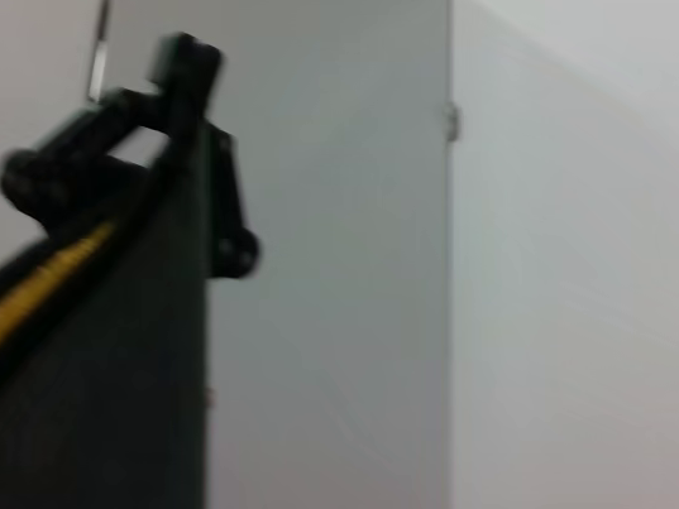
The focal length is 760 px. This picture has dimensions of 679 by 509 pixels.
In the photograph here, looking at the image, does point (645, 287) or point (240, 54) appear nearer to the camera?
point (645, 287)

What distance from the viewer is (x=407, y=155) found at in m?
0.857

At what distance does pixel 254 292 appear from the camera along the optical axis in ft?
2.389

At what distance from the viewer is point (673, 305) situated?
606 millimetres

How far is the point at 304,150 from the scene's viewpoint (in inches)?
31.37

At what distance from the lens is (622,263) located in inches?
25.77

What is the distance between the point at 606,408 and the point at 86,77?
553 mm

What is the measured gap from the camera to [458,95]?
0.904 meters

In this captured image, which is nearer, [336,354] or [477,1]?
[336,354]

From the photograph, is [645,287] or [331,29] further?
[331,29]

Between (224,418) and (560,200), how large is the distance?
372mm

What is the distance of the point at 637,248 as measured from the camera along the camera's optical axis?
644mm

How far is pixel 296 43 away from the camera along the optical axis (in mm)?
830

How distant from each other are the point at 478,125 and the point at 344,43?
175mm

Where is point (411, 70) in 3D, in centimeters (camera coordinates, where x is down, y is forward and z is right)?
(-21.3, 89.0, 8.3)

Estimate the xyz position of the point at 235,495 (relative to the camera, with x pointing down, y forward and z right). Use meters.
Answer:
(0.210, 0.664, -0.090)

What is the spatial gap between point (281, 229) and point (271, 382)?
0.153 meters

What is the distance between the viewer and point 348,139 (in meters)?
0.825

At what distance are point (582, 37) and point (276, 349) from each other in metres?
0.419

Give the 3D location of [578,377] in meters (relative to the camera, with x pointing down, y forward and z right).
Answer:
(0.107, 0.673, 0.208)

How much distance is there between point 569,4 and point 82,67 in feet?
1.569
